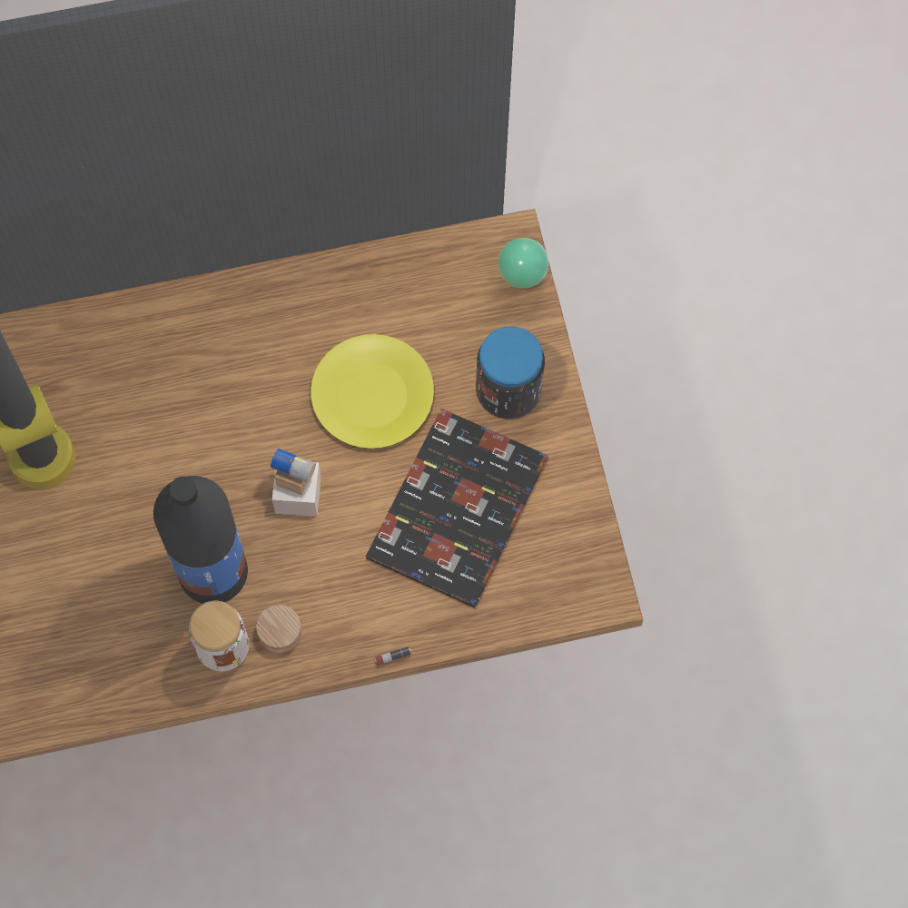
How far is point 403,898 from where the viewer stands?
10.539 feet

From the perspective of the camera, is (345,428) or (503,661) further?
(503,661)

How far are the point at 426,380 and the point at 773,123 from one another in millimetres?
1362

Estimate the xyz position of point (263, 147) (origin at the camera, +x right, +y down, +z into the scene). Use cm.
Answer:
(-26.4, -42.5, 279.3)

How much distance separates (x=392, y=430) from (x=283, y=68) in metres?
0.493

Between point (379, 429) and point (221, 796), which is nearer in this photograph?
point (379, 429)

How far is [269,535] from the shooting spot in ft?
8.390

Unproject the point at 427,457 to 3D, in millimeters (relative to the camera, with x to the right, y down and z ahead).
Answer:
(-34, 4, 2585)

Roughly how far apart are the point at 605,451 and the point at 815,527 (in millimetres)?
381

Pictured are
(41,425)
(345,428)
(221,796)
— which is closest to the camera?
(41,425)

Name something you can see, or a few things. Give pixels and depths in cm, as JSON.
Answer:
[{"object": "battery", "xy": [392, 656], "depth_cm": 249.2}]

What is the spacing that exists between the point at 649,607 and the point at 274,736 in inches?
26.02

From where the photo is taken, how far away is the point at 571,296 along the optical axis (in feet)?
11.760

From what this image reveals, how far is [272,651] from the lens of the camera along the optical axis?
2503mm

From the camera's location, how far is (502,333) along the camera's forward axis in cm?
252.9

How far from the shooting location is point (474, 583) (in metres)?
2.526

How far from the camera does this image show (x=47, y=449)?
2.516 metres

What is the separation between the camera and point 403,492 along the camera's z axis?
8.425ft
